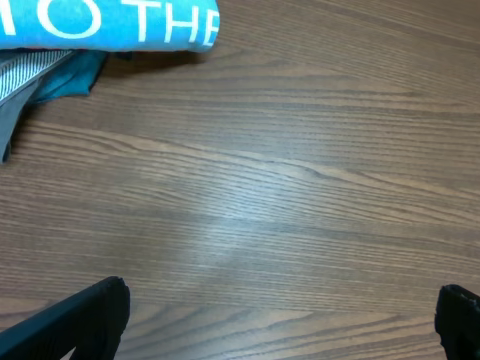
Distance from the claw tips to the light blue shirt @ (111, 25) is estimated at 0.258 m.
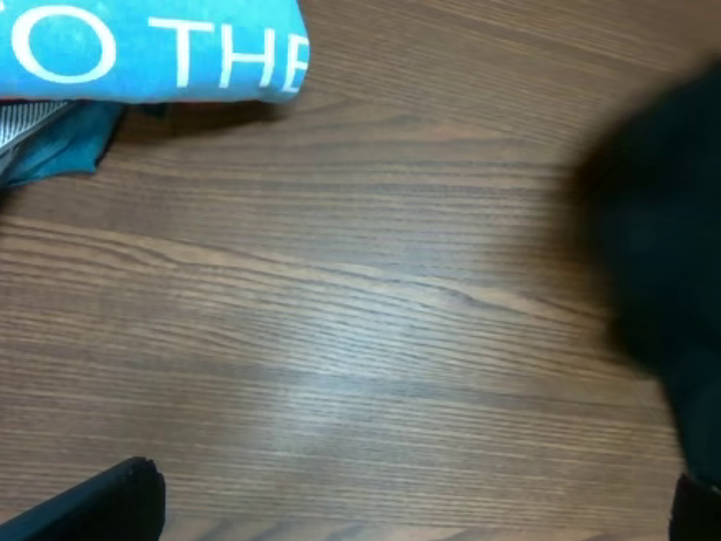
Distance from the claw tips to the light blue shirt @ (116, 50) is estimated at 0.258 m.
